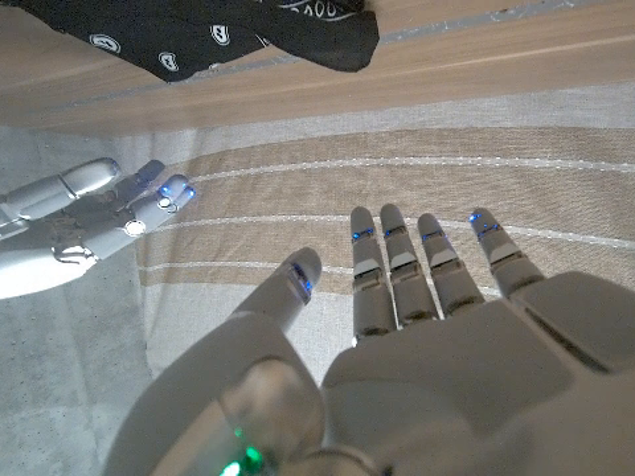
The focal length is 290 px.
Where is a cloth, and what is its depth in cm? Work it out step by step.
Position in the image: (175, 37)
Edges: (82, 40), (377, 40)
Apparent size = 377 - 82 = 295 px
Real size: about 25.4 cm
Distance = focal length * real size / apparent size = 290 * 25.4 / 295 = 25.0 cm
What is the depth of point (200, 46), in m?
0.273
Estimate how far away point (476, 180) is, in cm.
53.1
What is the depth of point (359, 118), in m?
0.595
